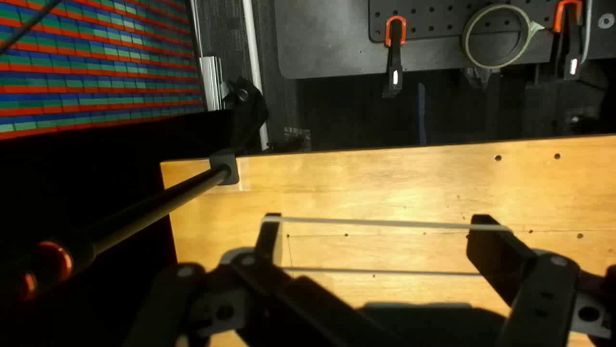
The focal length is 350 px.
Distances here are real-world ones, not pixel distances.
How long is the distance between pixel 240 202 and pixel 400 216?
283 millimetres

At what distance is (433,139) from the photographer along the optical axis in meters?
1.328

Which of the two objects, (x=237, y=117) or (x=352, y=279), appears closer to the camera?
(x=352, y=279)

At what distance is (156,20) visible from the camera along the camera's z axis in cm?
113.4

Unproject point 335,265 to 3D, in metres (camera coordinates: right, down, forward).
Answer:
(0.045, 0.159, 0.622)

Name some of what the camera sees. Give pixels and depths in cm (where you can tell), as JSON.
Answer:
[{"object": "pale rubber band", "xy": [365, 222]}, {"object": "tape roll", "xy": [491, 63], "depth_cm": 52.5}, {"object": "dark post", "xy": [163, 207], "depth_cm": 45.3}]

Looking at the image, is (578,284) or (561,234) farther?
(561,234)

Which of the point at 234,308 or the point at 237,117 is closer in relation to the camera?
the point at 234,308

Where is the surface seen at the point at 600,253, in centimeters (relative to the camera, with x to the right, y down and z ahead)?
(44.7, 12.1, 54.4)

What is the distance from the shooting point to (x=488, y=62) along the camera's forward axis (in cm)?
52.6

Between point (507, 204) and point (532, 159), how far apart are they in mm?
76

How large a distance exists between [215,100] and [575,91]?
4.229 ft

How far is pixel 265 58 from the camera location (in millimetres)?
1359

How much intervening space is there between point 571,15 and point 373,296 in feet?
1.681

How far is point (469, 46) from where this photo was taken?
524 millimetres

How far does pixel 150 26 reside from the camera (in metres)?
1.103

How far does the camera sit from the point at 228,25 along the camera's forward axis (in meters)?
1.350

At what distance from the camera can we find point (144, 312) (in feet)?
0.298
